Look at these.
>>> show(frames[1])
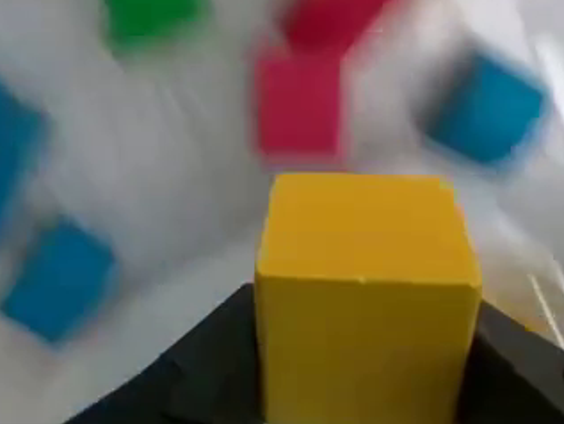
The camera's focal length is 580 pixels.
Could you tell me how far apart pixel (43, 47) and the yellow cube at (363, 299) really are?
About 16.8 centimeters
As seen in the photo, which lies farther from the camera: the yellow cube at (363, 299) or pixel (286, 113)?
Pixel (286, 113)
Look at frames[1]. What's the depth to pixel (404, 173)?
About 22.1 centimeters
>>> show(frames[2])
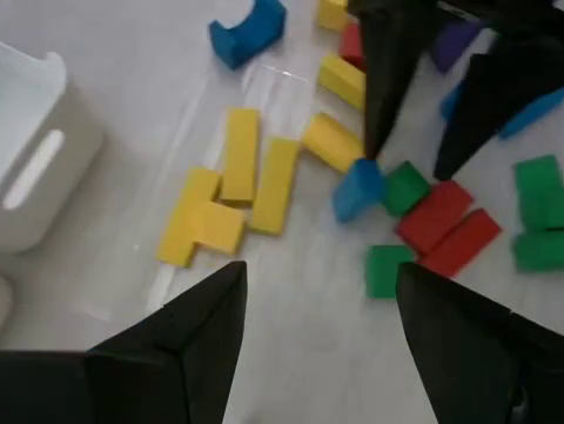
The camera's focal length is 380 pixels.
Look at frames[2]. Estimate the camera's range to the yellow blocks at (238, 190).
About 28.9 centimeters
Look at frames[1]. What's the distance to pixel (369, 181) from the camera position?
About 9.8 centimeters
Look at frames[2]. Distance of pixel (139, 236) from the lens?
About 29.2 centimeters
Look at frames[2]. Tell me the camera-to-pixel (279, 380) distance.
About 27.3 centimeters
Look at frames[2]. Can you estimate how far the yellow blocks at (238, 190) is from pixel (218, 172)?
About 2.1 centimeters
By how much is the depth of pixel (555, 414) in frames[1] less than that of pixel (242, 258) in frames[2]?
23.0 centimeters
